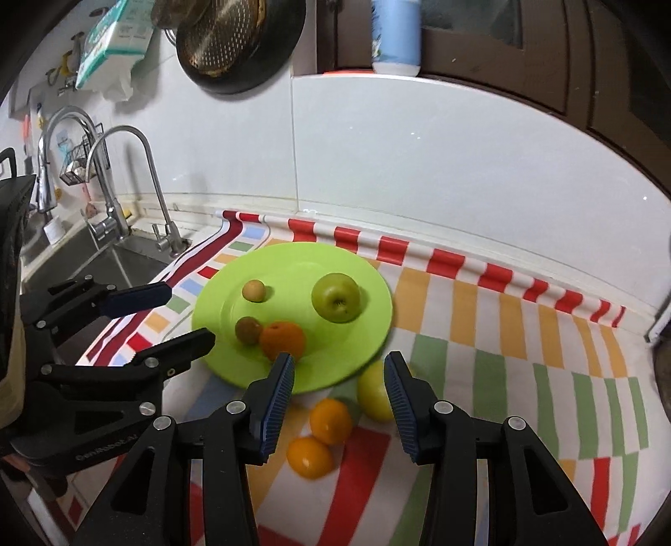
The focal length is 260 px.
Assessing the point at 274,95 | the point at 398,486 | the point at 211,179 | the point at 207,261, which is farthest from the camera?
the point at 211,179

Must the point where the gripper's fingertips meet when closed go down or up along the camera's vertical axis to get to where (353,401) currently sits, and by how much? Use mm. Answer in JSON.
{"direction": "down", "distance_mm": 60}

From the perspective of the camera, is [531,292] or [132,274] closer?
[531,292]

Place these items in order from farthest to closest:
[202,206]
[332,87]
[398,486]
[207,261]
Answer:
[202,206], [207,261], [332,87], [398,486]

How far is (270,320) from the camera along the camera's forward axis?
271 mm

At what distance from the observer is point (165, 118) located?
33.1cm

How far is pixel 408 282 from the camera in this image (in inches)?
12.80

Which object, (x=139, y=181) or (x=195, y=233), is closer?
(x=195, y=233)

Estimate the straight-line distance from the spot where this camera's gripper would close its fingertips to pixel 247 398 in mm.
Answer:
58

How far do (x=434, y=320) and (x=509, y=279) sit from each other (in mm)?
129

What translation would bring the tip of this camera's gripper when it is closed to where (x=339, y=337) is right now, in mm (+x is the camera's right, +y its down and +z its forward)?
(-2, 12, 123)

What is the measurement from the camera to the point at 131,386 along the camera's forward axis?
80 mm

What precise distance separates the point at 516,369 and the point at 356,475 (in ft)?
0.64

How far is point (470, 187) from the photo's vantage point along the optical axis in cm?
26.9

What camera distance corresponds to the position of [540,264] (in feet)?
0.92

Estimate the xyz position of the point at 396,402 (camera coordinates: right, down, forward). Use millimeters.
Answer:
(22, 44, 91)

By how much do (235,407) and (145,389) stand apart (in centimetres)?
5.6

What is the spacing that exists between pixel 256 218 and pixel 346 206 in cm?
14.7

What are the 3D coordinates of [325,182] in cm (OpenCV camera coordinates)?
(-2.0, -14.7, 33.7)

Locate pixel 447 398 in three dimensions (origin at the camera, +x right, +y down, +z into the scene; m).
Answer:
(0.098, 0.100, 0.206)

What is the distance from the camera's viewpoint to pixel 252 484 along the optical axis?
0.15 metres

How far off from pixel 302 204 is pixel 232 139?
162mm

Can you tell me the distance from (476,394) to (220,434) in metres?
0.23

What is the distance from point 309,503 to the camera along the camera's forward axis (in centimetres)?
14.0

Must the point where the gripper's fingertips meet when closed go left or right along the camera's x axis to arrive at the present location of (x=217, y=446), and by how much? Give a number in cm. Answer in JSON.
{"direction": "left", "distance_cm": 3.5}

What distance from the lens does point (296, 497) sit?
0.470ft

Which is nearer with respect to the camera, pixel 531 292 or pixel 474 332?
pixel 474 332
